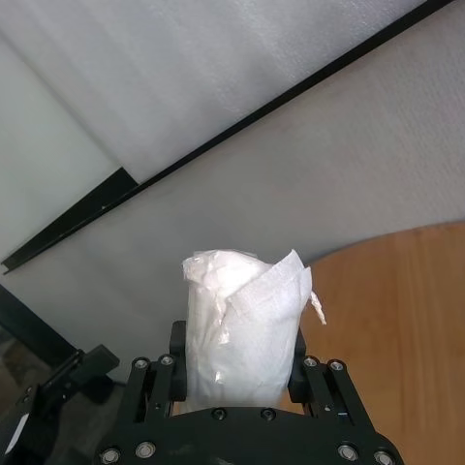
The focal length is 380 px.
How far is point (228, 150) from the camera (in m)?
0.577
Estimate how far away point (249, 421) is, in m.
0.106
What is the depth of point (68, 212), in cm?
98.9
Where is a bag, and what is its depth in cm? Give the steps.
Location: (244, 325)
Endpoints: (186, 330), (299, 326)
Size in pixels = √((299 - 186)² + (330 - 326)²) = 113 px
True size ≈ 4.1 cm
Depth = focal length × true size / size in pixels = 380 × 4.1 / 113 = 13.8 cm
